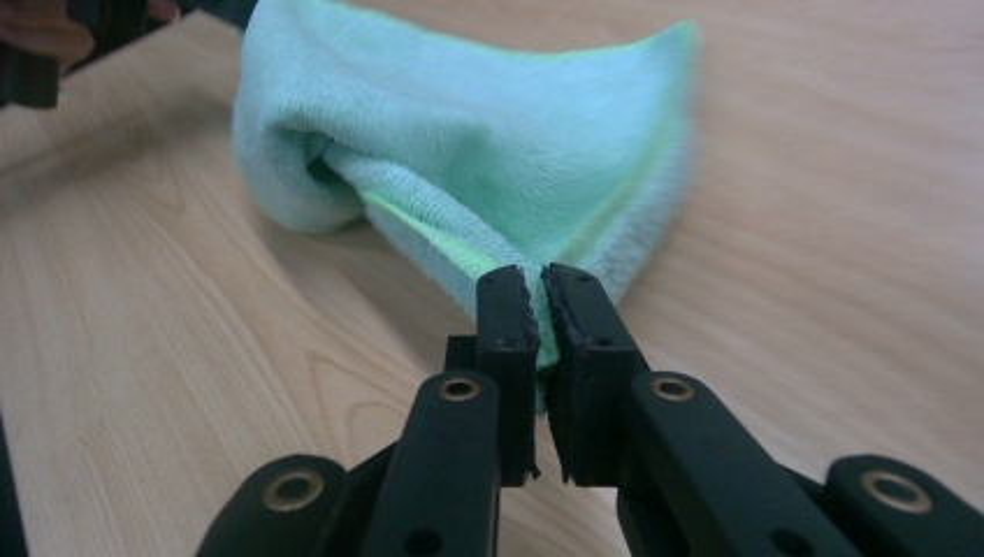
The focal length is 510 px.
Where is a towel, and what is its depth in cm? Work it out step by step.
Location: (504, 154)
Edges: (243, 172), (681, 197)
Size in the image = √((681 − 243)² + (197 − 172)²) = 439 px
Physical size ≈ 16.7 cm
Distance = focal length × physical size / size in the image = 510 × 16.7 / 439 = 19.4 cm
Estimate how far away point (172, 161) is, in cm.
29.0
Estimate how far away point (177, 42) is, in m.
0.421
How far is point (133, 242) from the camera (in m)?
0.247
